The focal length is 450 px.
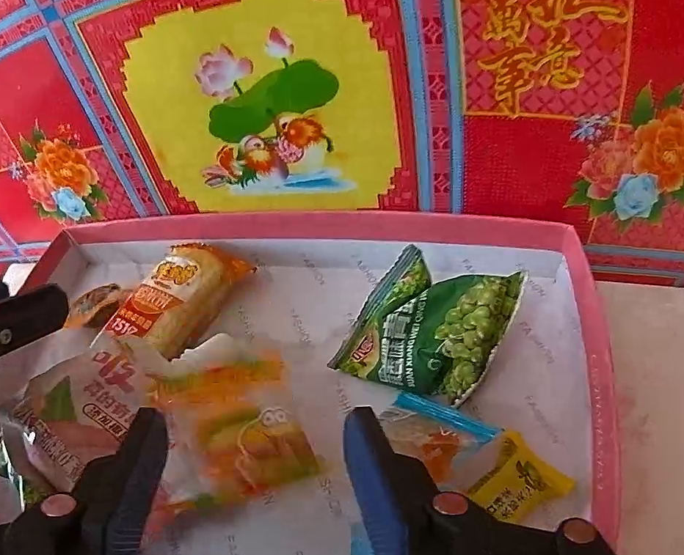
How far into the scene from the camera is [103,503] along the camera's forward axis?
6.6 centimetres

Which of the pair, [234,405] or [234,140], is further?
[234,140]

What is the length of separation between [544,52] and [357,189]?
10.0cm

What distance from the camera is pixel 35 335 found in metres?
0.14

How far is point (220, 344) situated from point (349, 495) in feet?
0.27

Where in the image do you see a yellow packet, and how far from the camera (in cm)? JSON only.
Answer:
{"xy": [521, 476], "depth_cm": 13.1}

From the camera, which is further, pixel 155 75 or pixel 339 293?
pixel 339 293

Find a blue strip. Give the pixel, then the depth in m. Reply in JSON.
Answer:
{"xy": [440, 433], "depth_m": 0.135}

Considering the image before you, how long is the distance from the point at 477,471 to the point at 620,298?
4.75 inches

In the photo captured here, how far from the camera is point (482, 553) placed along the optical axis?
6.3 cm

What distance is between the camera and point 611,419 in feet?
0.41

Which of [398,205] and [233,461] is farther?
[398,205]

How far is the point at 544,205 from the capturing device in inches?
7.25

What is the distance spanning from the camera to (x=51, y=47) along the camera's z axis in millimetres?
151

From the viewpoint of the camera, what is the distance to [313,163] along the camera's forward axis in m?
0.19

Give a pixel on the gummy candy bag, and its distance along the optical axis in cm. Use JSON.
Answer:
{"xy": [250, 433], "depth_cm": 14.9}

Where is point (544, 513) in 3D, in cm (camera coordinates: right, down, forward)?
(7.7, 8.1, 13.4)

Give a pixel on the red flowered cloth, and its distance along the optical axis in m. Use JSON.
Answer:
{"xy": [257, 29], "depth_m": 0.146}

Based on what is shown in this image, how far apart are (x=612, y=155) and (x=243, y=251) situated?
182mm

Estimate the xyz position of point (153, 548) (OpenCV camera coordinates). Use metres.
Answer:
(-0.069, 0.106, 0.141)

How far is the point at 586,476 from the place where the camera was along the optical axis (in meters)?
0.13
